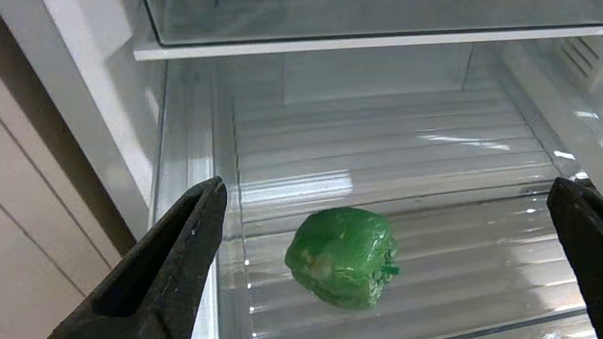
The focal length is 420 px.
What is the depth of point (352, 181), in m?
0.434
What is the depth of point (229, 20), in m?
0.299
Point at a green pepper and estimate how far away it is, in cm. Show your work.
Pixel: (344, 257)
Endpoints: (315, 295), (376, 213)
Apparent span = sqrt((376 - 315)**2 + (295 - 213)**2) = 102 px
Actual span ~ 7.3 cm
Depth = focal length * actual span / apparent span = 420 * 7.3 / 102 = 30.1 cm
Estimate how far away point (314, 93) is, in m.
0.475
